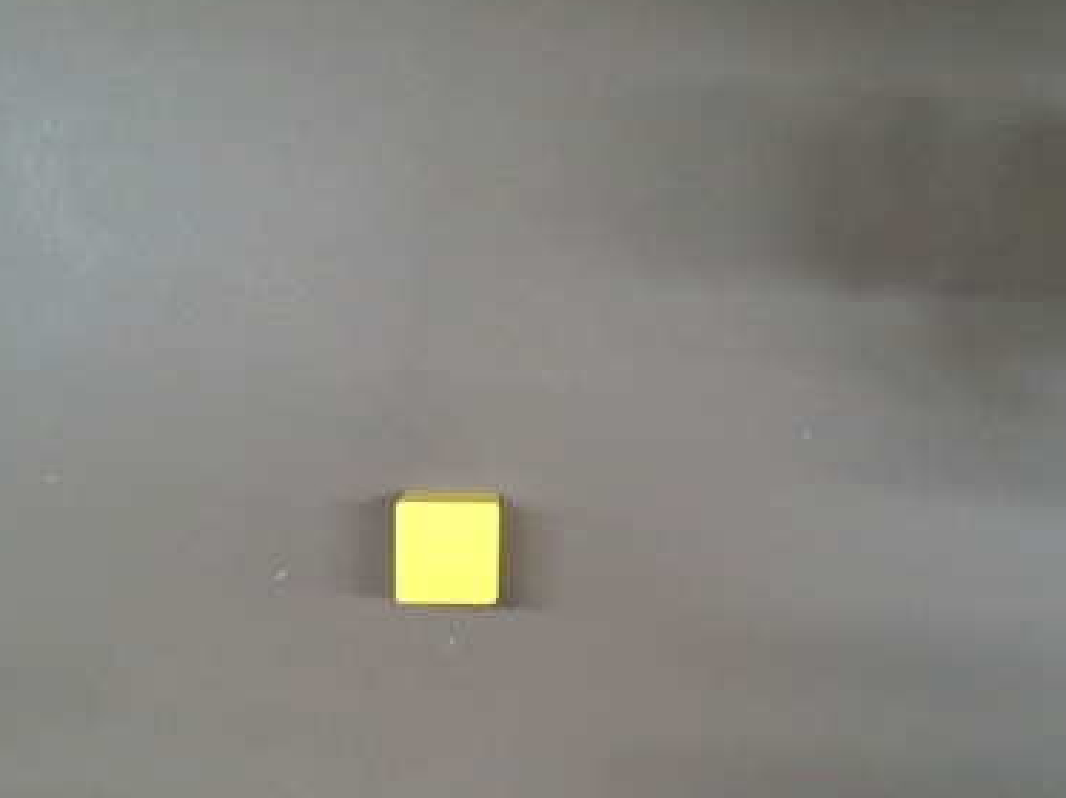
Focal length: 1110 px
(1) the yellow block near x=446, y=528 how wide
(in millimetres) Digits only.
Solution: 49
